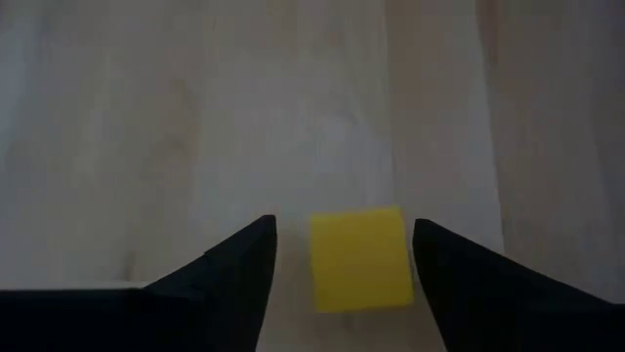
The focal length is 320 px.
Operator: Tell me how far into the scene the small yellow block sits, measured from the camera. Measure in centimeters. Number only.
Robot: 9.5
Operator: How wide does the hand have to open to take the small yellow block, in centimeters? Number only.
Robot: 2.9
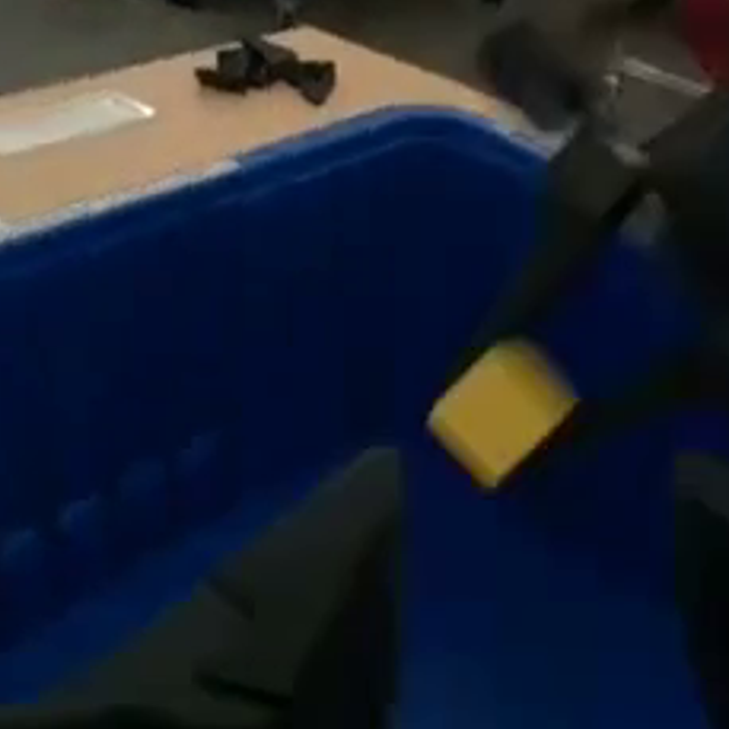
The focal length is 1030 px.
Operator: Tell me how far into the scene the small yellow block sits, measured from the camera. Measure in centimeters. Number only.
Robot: 32.5
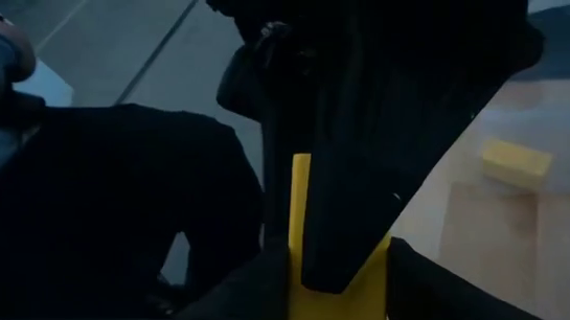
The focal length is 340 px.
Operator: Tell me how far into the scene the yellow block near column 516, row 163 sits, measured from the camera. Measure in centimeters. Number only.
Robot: 34.3
